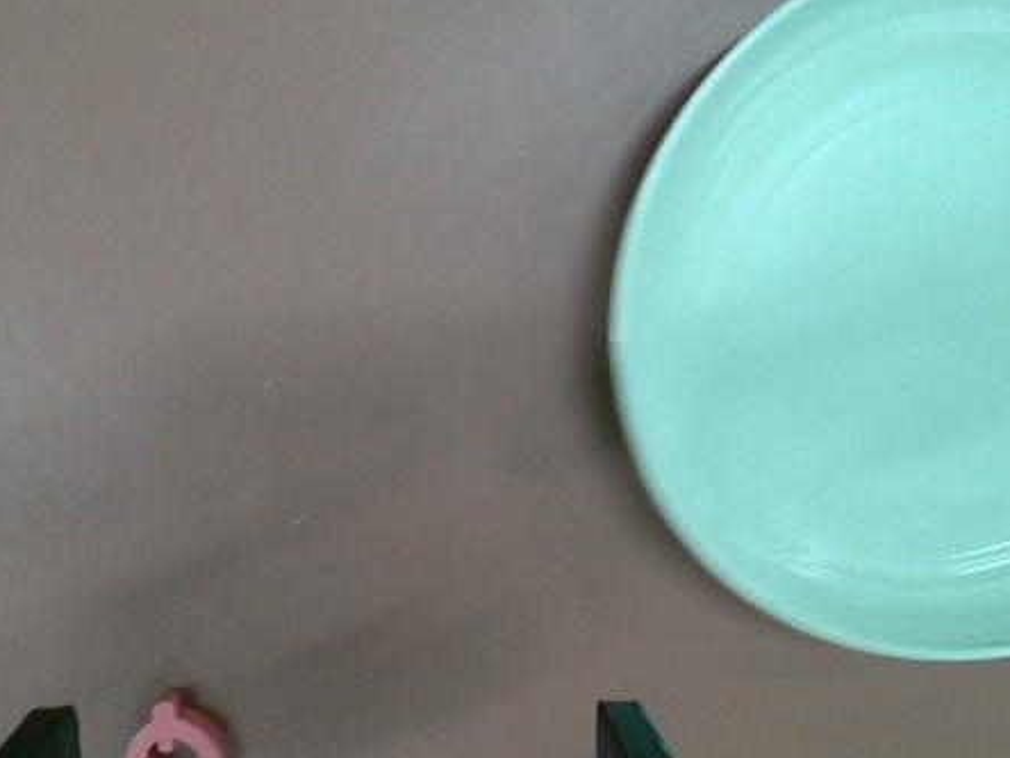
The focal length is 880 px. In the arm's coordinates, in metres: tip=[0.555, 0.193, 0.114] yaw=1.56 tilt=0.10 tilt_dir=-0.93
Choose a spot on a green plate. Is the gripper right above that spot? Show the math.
Green plate: pixel (906, 283)
Spot straight below the gripper: (387, 523)
Error right in the image ≈ 0.152 m
Error up in the image ≈ 0.075 m
Image right, in the arm's axes = (cos(yaw), sin(yaw)) = (cos(1.56), sin(1.56)) = (0.011, 1.000)
Image up, in the arm's axes = (-sin(yaw), cos(yaw)) = (-1.000, 0.011)
Move = error right × image right + error up × image up = 0.152 × (0.011, 1.000) + 0.075 × (-1.000, 0.011) = (-0.073, 0.153) m
New position = tip + move = (0.555, 0.193) + (-0.073, 0.153) = (0.482, 0.346) m
Length of the move = √((-0.073)² + 0.153²) = 0.170 m
Lined up (within 0.02 m)? 0.170 ≥ 0.02, so no
